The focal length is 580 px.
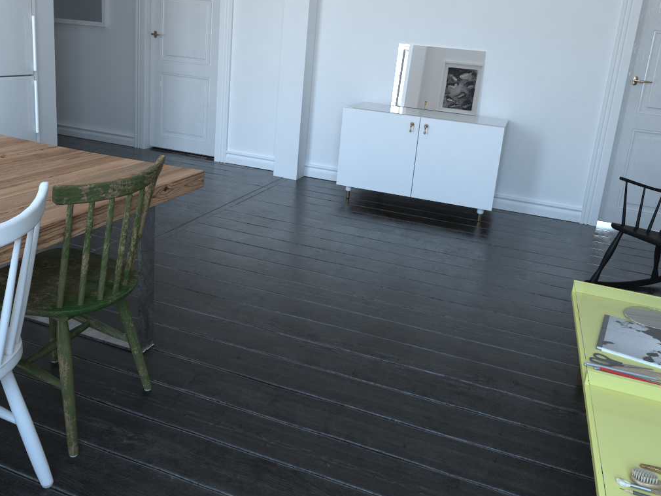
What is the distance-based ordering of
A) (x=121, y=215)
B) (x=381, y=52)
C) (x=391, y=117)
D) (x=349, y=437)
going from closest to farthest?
(x=121, y=215) → (x=349, y=437) → (x=391, y=117) → (x=381, y=52)

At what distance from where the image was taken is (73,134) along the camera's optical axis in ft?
19.5

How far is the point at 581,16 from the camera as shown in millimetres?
4072

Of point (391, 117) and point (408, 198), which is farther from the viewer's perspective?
point (408, 198)

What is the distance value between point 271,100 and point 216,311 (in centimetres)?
293

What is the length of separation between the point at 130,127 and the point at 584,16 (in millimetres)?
4246

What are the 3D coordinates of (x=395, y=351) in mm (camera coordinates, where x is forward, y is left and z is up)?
(2459, -269, -423)

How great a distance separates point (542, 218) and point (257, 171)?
2.48 metres

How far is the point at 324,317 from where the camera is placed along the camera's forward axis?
269cm

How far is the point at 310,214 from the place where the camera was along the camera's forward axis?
414 centimetres

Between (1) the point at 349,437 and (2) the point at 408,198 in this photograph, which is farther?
(2) the point at 408,198

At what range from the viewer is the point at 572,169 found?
14.5 feet

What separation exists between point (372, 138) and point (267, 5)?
1634 mm

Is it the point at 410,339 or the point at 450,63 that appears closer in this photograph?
the point at 410,339

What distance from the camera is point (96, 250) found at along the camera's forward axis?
3173mm

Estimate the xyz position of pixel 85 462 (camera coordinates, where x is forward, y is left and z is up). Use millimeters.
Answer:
(1736, 703, -611)

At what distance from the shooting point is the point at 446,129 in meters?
4.11

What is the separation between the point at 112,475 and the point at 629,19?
4.22 m

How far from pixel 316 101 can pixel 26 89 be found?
7.43 feet

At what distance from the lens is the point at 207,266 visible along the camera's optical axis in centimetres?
311

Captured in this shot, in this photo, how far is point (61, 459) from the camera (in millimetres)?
1741

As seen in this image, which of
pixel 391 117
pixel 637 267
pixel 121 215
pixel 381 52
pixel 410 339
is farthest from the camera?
pixel 381 52

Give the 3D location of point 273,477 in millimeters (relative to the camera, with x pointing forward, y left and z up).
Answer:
(1748, 164, -654)
